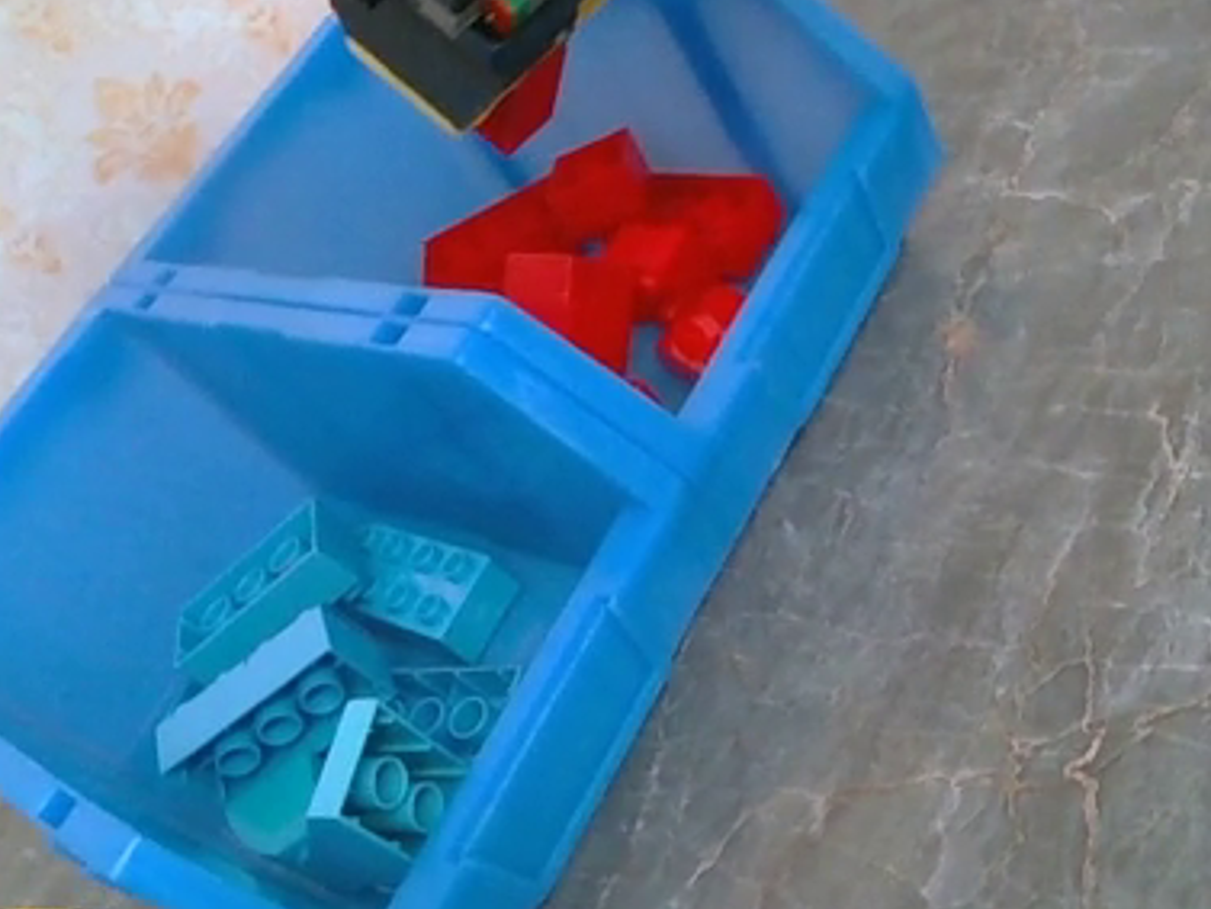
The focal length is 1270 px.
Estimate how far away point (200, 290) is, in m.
0.408
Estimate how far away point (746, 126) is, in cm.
43.3
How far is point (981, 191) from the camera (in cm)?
43.3
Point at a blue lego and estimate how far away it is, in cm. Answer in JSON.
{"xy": [306, 563], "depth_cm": 39.9}
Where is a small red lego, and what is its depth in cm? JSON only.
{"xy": [599, 187], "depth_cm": 46.3}
